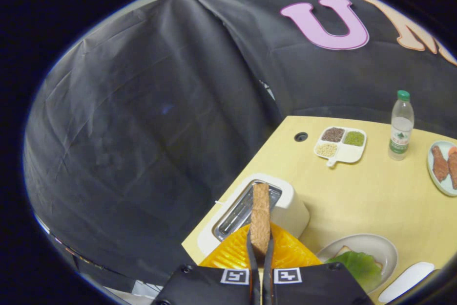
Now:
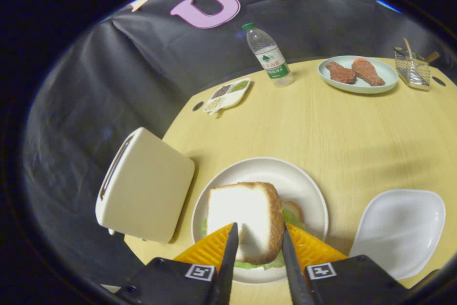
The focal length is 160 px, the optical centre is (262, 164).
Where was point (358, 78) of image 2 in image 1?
[448, 176]
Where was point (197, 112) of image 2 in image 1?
[301, 146]
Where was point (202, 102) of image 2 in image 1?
[305, 134]
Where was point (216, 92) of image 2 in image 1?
[326, 131]
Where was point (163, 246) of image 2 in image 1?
hidden
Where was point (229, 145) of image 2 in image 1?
[345, 208]
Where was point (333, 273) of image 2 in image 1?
on the gripper
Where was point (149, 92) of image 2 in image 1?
[242, 96]
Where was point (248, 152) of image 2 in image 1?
[361, 222]
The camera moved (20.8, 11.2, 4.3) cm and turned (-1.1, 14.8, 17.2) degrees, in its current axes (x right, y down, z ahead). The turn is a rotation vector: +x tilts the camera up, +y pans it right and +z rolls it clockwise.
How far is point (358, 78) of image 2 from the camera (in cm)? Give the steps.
In image 1: (448, 176)
Lens distortion: too large to triangulate
Depth ≈ 28.0 cm
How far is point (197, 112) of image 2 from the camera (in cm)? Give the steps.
In image 1: (301, 146)
Lens distortion: too large to triangulate
Depth ≈ 51.7 cm
